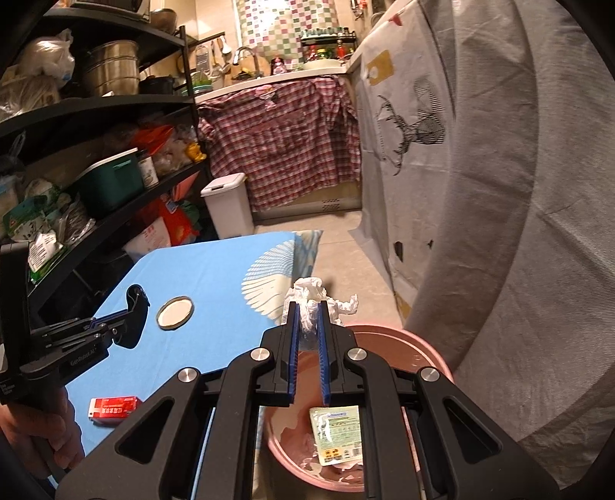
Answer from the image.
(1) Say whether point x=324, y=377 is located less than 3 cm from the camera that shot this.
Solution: no
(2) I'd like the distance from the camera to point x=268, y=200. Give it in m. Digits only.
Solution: 1.255
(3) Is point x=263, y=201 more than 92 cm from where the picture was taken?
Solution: yes
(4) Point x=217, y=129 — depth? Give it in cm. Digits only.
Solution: 105.7
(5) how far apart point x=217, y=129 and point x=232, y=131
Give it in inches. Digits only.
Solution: 3.5
